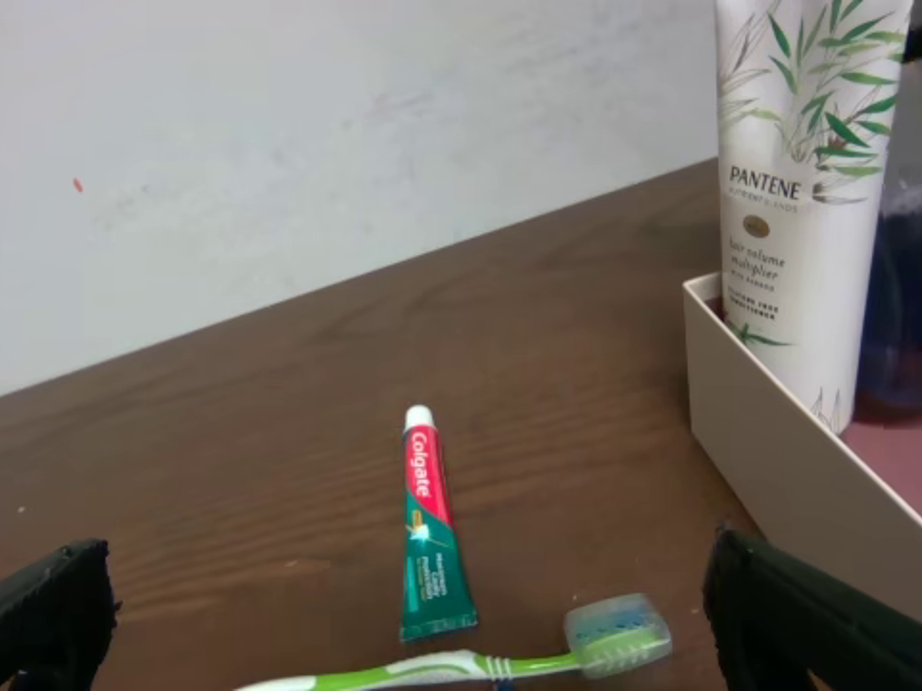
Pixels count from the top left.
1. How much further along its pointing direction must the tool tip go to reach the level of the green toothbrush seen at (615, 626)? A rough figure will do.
Approximately 10 centimeters
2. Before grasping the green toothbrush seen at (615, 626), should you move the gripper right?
Yes
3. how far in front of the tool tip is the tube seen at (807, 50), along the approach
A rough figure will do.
Approximately 15 centimeters
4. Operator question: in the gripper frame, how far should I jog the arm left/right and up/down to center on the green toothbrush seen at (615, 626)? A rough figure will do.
Right 9 centimeters / down 13 centimeters
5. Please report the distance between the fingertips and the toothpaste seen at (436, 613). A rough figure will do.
Approximately 20 centimeters
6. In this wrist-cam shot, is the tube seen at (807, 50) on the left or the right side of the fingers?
Right
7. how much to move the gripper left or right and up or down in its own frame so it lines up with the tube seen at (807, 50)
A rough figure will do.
Right 13 centimeters / up 7 centimeters
